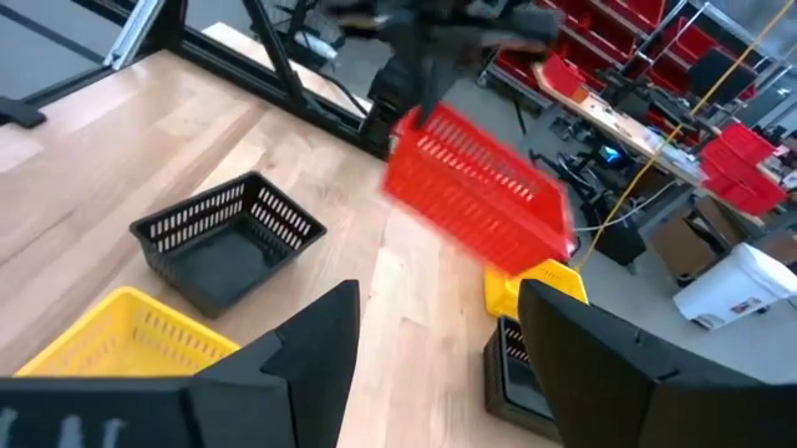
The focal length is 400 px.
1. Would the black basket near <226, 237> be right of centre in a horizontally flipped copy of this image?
yes
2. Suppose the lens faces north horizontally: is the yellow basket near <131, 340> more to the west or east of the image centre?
west
